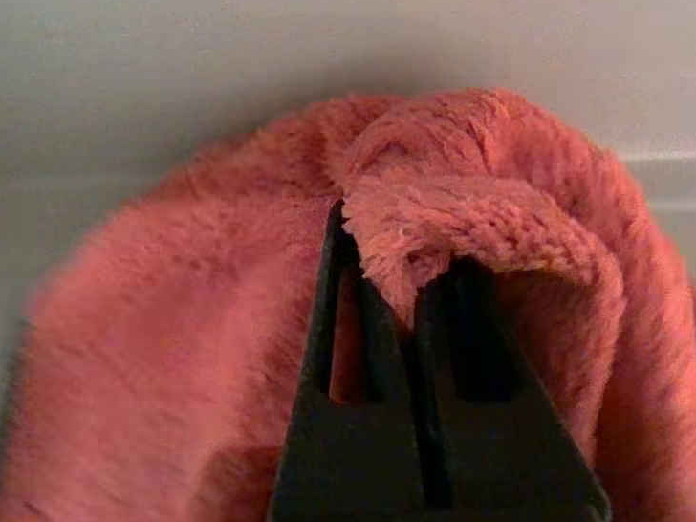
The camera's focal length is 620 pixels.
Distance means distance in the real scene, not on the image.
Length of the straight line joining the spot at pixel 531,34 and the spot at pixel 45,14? My estimate is 11.0 centimeters.
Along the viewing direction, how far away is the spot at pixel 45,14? 13.5 centimeters, roughly.
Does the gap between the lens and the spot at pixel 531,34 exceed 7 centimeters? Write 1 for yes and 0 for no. 1
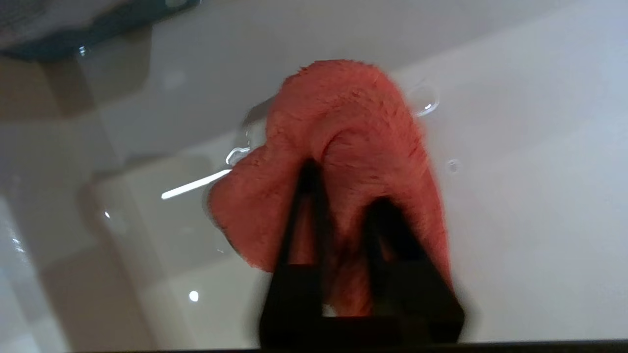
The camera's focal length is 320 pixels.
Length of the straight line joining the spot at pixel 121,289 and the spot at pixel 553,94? My estimate is 30.2 centimeters.
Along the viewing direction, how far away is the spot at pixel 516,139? 19.8 centimeters, roughly.
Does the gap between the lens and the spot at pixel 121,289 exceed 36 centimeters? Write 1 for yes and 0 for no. 0
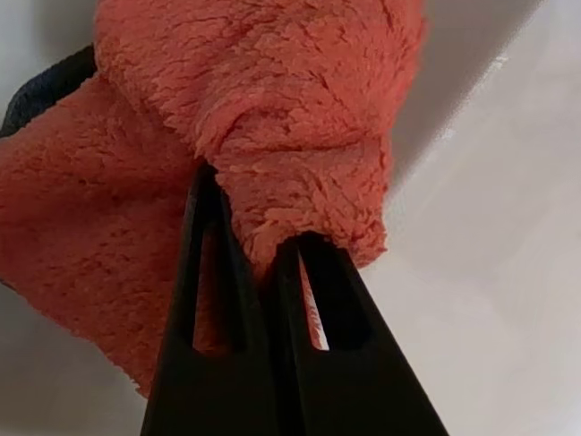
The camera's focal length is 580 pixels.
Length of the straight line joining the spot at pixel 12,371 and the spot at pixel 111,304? My estimate is 8.0 centimeters.
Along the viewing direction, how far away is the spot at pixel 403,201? 25.3 centimeters, roughly.
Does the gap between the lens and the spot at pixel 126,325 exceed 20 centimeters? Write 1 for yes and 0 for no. 0
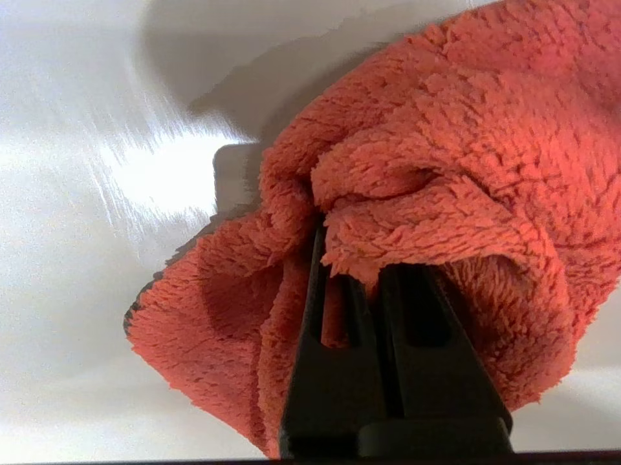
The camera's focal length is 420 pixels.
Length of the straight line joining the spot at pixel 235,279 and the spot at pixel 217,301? My estimate is 1.0 centimeters.
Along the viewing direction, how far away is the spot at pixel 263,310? 13.2 centimeters, roughly.
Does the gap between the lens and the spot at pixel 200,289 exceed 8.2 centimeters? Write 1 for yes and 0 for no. 1
